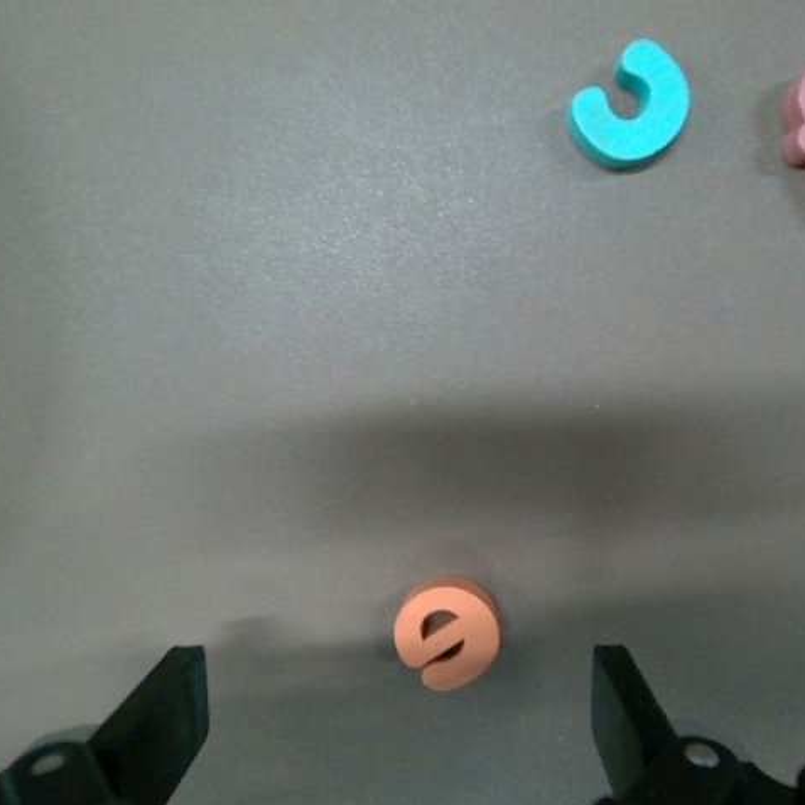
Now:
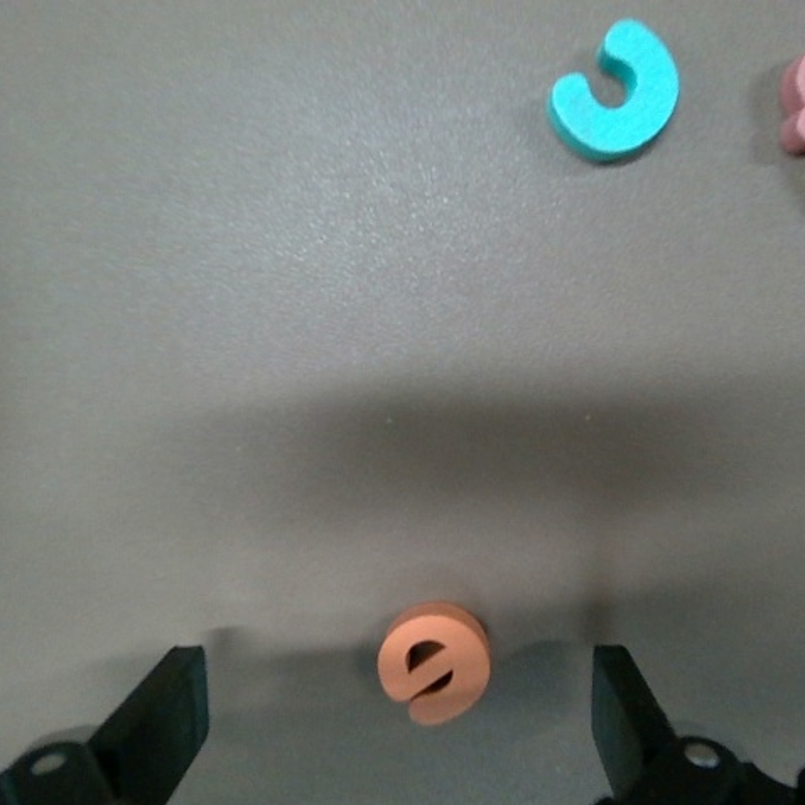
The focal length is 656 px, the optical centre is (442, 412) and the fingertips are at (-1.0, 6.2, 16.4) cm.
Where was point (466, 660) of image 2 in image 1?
[477, 630]
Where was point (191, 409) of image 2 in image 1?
[227, 389]
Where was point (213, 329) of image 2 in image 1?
[251, 314]
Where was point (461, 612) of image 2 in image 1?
[474, 586]
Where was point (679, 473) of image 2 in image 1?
[683, 469]
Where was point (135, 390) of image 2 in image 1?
[176, 370]
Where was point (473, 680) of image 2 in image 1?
[483, 650]
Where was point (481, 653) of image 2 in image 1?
[492, 625]
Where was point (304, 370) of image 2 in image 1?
[334, 355]
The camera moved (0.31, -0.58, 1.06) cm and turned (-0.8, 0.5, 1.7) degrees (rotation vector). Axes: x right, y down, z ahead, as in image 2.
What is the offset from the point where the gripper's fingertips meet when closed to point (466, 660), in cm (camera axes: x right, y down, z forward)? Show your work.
In image 1: (477, 630)
Lens distortion: small
Without the rotation = (477, 630) rotated by (0.8, -0.5, -1.7) degrees = (477, 619)
Parallax in y = 619 − 660 = -41 px
Pixels from centre = 619 − 412 = 207 px
Depth = (focal length × move down − pixels from centre × move ahead) / parallax = (656 × (-0.58) − 207 × 1.06) / (-41) = (-380.48 − 219.42) / (-41) = -599.9 / (-41) = 14.6 cm
Right of the camera = (x − centre x) × depth / focal length = (466 − 442) × 14.6 / 656 = 0.5 cm
Down from the camera = (y − centre y) × depth / focal length = (660 − 412) × 14.6 / 656 = 5.5 cm
Offset = (right, down, depth) − fingertips = (0.5, 5.5, 14.6) − (-1.0, 6.2, 16.4) = (1.5, -0.7, -1.8) cm
If I closed now, would that point be between the fingertips? yes
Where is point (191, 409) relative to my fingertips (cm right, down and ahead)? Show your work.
In image 1: (227, 389)
Lens distortion: small
Without the rotation = (227, 389) rotated by (0.8, -0.5, -1.7) degrees = (220, 386)
Parallax in x = 220 − 191 = 29 px
Pixels from centre = 220 − 442 = -222 px
Depth = (focal length × move right − pixels from centre × move ahead) / parallax = (656 × 0.31 − (-222) × 1.06) / 29 = (203.36 − (-235.32)) / 29 = 438.68 / 29 = 15.1 cm
Right of the camera = (x − centre x) × depth / focal length = (191 − 442) × 15.1 / 656 = -5.8 cm
Down from the camera = (y − centre y) × depth / focal length = (409 − 412) × 15.1 / 656 = -0.1 cm
Offset = (right, down, depth) − fingertips = (-5.8, -0.1, 15.1) − (-1.0, 6.2, 16.4) = (-4.8, -6.3, -1.3) cm
If I closed now, would that point be between the fingertips? no
